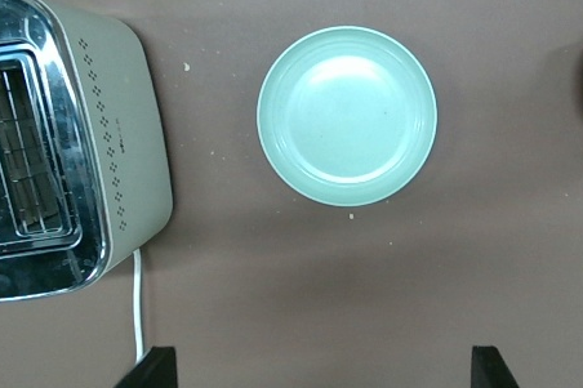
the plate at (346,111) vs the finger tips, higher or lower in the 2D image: higher
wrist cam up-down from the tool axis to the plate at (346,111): 4 inches up
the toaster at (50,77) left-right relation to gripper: left
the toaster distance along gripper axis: 9 inches
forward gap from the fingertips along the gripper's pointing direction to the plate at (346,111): 16 inches
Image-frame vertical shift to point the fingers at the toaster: up
